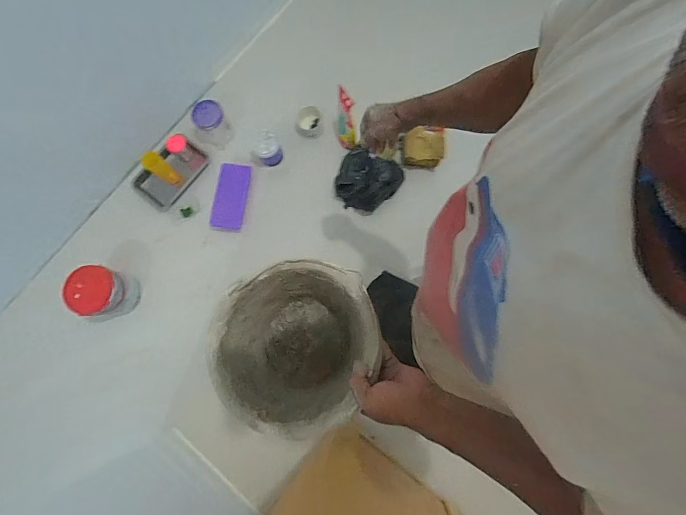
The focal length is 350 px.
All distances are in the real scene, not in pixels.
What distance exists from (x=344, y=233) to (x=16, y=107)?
1304 millimetres

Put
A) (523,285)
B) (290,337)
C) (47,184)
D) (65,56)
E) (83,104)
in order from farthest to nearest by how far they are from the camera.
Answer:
(47,184) > (83,104) > (65,56) > (290,337) > (523,285)

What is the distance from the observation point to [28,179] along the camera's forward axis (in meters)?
1.484

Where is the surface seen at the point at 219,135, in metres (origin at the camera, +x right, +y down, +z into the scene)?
(-0.529, -0.521, 1.510)

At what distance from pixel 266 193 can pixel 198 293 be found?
0.512 metres

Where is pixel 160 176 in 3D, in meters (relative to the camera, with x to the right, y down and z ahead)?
(-0.761, -0.339, 1.475)

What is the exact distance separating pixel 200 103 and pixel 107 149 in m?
0.527

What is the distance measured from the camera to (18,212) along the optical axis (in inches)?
60.15

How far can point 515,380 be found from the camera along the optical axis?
0.256m

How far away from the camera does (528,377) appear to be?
24.0 cm

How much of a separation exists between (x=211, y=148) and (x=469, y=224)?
1.436m

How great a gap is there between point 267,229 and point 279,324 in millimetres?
943

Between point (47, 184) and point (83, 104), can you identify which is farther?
point (47, 184)

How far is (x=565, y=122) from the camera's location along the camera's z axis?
0.226m

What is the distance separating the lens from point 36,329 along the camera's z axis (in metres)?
1.429

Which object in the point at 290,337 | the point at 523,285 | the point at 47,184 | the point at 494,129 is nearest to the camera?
the point at 523,285

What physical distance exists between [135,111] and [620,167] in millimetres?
1794

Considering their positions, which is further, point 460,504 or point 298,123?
point 298,123

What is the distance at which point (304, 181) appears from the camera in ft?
5.158

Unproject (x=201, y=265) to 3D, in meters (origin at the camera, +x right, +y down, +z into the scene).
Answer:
(-0.591, 0.035, 1.481)

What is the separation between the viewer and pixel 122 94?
1.433 metres

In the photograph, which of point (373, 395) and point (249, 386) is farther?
point (249, 386)

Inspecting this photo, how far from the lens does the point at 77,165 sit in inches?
61.58
